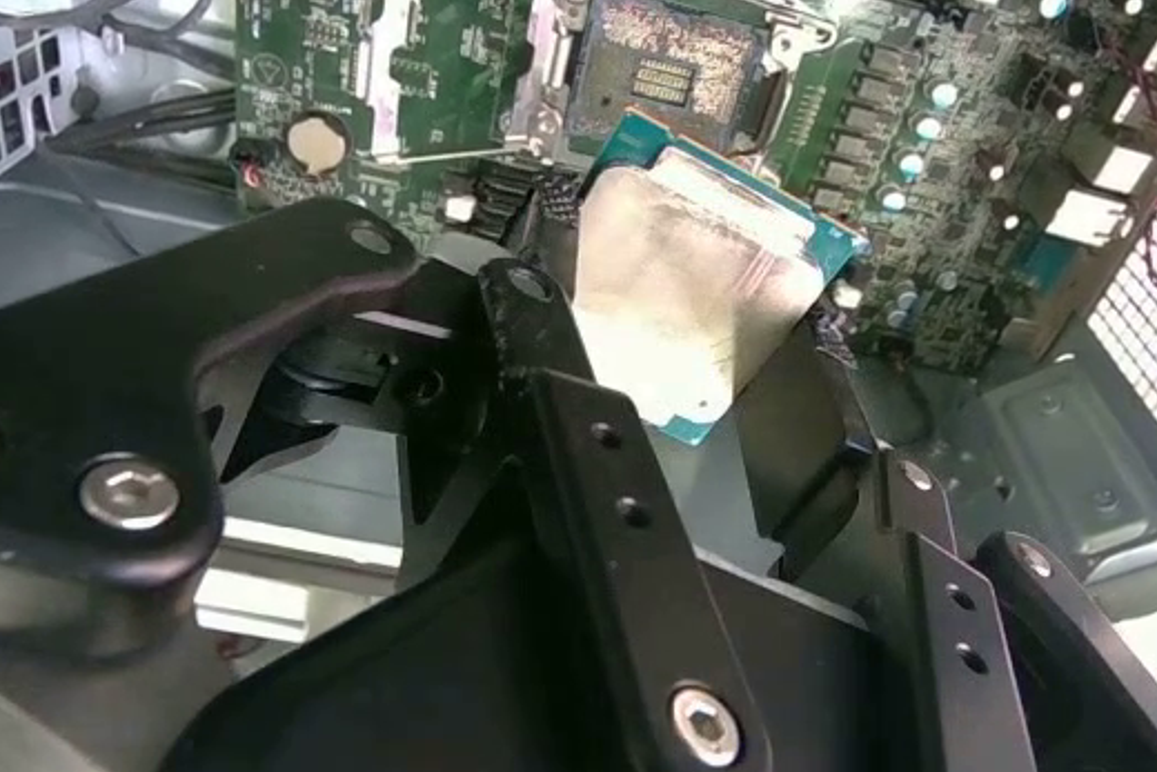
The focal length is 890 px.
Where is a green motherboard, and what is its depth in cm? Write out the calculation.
Position in the image: (866, 3)
Endpoints: (239, 92), (1102, 92)
Apparent size = 1102 - 239 = 863 px
Real size: about 29.5 cm
Distance from the camera = focal length * real size / apparent size = 890 * 29.5 / 863 = 30.4 cm
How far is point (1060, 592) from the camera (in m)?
0.11
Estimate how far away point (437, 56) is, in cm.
29.7
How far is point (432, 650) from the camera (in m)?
0.07
